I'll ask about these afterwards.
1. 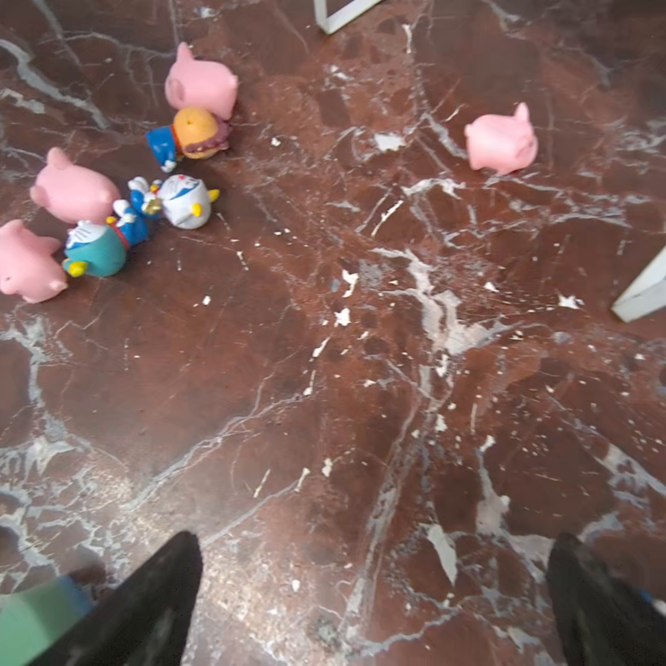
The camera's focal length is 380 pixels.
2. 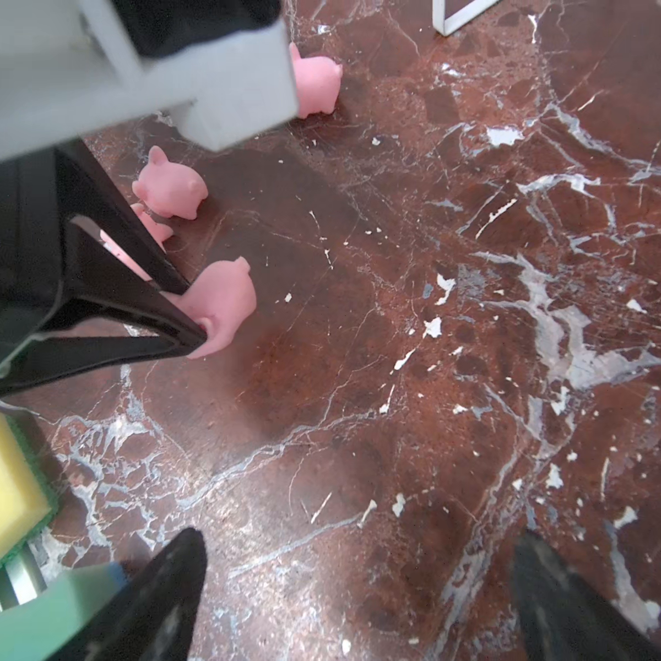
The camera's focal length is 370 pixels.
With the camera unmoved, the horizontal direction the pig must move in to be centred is right.
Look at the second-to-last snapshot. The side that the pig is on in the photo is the right.
